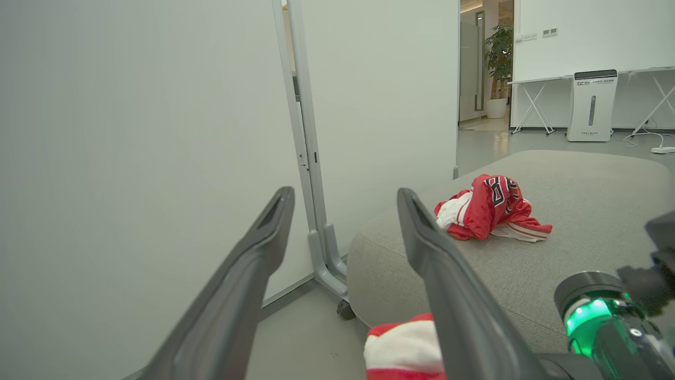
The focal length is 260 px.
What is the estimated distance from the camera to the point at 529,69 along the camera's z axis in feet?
11.036

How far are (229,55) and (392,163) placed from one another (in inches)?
28.64

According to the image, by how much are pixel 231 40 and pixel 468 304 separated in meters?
0.761

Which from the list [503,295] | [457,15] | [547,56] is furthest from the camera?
[547,56]

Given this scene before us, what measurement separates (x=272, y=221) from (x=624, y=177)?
103.8cm

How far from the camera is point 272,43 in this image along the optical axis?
2.327ft

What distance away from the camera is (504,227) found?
476mm

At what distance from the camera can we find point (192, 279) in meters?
0.659

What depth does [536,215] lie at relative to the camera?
1.781 ft

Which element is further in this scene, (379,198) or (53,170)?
(379,198)

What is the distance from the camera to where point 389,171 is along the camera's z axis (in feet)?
3.619

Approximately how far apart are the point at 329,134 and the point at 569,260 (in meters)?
0.686

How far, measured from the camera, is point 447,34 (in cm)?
123.5

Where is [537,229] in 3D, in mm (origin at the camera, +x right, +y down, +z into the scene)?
(354, 84, 446)

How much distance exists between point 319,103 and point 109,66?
526 millimetres

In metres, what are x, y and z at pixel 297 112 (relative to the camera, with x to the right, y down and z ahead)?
(-0.126, -0.216, 0.793)

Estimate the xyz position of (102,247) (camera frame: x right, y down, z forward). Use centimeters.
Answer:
(-50.6, 13.9, 52.9)

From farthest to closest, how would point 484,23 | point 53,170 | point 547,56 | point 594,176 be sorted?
point 484,23, point 547,56, point 594,176, point 53,170

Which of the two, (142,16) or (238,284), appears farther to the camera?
(142,16)

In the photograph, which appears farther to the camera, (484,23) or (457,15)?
(484,23)

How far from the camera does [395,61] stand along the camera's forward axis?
1.027 meters

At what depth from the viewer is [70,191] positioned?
1.593ft

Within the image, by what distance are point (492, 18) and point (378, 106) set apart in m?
4.953
